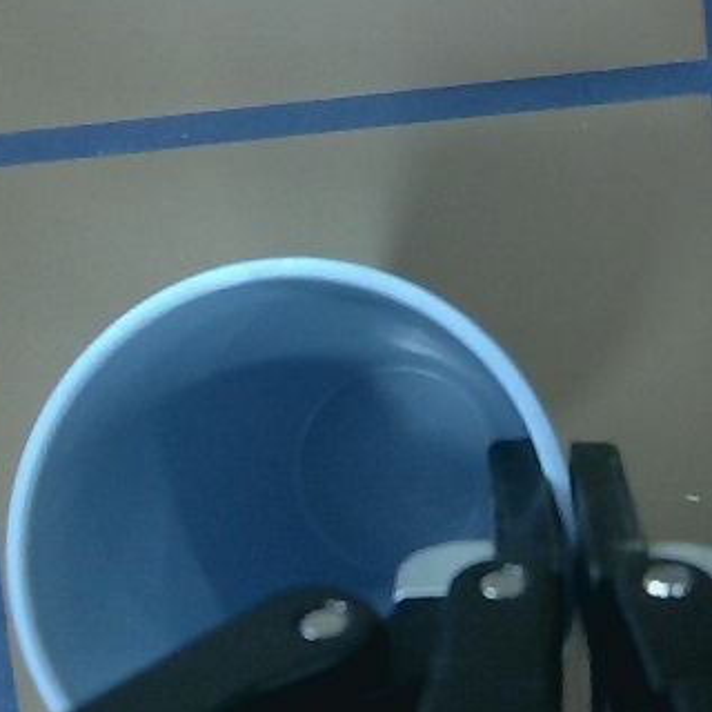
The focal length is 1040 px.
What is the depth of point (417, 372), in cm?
24.1
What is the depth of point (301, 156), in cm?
30.5
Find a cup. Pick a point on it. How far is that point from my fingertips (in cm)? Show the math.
Where the fingertips would meet: pixel (558, 507), depth: about 15.9 cm
Cup: pixel (279, 426), depth: about 22.1 cm
Forward = object depth - fingertip depth = 22.1 - 15.9 = 6.2 cm
Right of the fingertips: about -5.5 cm
Down from the fingertips: about -0.2 cm
Total distance = sqrt(forward^2 + right^2 + down^2) = sqrt(6.2^2 + (-5.5)^2 + (-0.2)^2) = 8.3 cm
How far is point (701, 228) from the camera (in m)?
0.300
